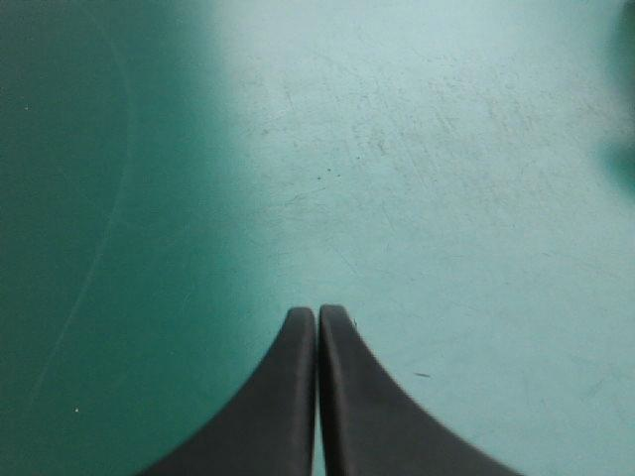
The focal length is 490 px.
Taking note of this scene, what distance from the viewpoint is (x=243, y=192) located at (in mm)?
383

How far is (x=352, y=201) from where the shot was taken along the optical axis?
37.7 cm

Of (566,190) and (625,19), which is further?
(625,19)

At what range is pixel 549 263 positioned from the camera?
0.340 meters

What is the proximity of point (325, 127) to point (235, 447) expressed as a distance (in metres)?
0.388

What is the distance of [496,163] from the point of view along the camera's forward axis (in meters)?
0.406

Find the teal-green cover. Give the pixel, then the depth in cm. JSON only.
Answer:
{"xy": [446, 149], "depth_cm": 41.7}

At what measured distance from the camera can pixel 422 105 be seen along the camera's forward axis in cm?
45.7

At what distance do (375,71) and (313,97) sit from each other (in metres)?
0.075

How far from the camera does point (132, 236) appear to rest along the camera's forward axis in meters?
0.355

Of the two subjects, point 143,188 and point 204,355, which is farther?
point 143,188

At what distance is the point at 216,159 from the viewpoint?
0.409 metres

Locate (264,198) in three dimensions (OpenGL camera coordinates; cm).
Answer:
(-3.8, 1.1, -37.9)

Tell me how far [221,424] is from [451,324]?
262 mm

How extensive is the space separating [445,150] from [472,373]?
7.69 inches

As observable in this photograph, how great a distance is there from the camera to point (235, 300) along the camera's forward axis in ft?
1.049

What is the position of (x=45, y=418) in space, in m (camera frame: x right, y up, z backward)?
(-0.147, -0.113, -0.272)

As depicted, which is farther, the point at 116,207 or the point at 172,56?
the point at 172,56
